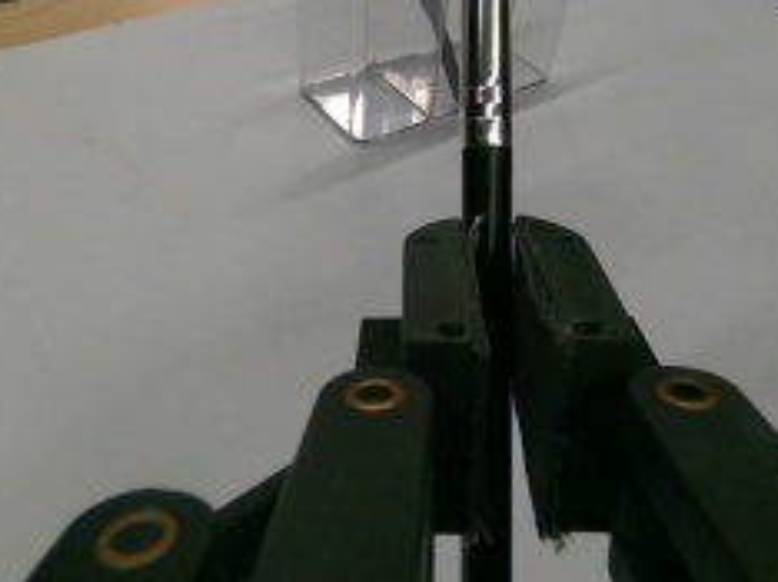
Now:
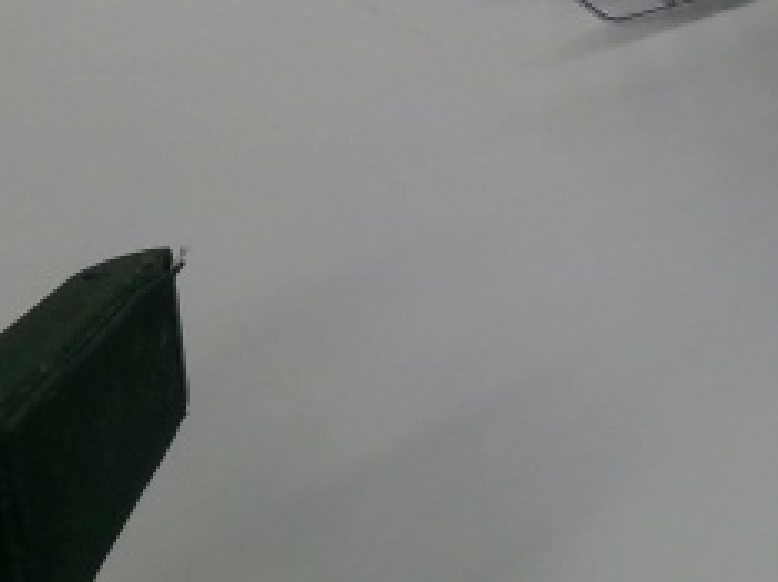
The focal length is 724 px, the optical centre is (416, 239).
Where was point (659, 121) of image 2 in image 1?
[384, 273]
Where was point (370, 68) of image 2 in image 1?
[63, 221]
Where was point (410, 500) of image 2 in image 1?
out of view
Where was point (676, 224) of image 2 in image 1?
hidden
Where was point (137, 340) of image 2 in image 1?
on the gripper
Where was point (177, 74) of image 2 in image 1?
out of view
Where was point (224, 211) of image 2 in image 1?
out of view
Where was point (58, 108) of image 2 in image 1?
out of view
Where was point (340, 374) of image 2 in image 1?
out of view
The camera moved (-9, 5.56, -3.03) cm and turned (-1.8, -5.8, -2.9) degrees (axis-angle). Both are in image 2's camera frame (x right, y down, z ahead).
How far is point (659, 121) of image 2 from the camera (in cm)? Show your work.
Match in image 1: (384, 273)
Lens distortion: small
With the camera's turn undone = (384, 273) rotated by (1.8, 5.8, 2.9) degrees = (456, 250)
Parallax in x = 456 - 659 = -203 px
Pixels from centre = 456 - 416 = 40 px
Depth = (focal length * move right - pixels from centre * move ahead) / parallax = (724 * (-9) - 40 * (-3.03)) / (-203) = (-6516 - (-121.2)) / (-203) = -6394.8 / (-203) = 31.5 cm
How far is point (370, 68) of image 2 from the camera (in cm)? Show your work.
Match in image 1: (63, 221)
Lens distortion: small
With the camera's turn undone = (63, 221) rotated by (1.8, 5.8, 2.9) degrees = (151, 184)
Parallax in x = 151 - 370 = -219 px
Pixels from centre = 151 - 416 = -265 px
Depth = (focal length * move right - pixels from centre * move ahead) / parallax = (724 * (-9) - (-265) * (-3.03)) / (-219) = (-6516 - 802.95) / (-219) = -7318.95 / (-219) = 33.4 cm
